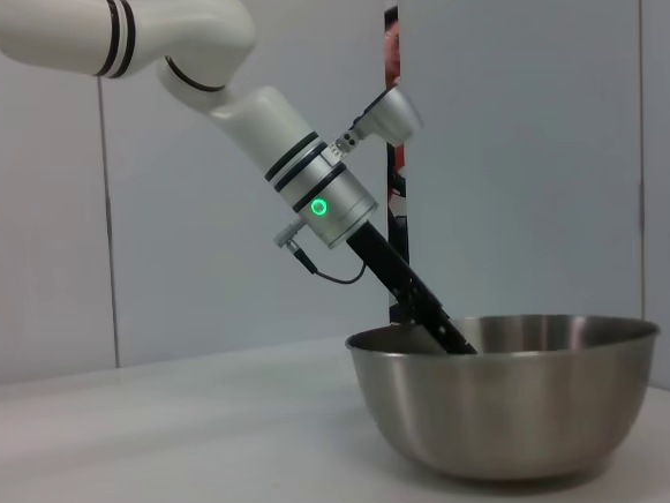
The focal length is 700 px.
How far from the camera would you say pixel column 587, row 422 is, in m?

0.43 meters

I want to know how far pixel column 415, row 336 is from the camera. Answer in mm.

593 millimeters

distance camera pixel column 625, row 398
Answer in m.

0.44 meters

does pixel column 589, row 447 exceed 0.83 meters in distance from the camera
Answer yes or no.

No

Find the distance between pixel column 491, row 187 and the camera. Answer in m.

0.86 meters

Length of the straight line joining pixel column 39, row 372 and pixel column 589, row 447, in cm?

62 centimeters

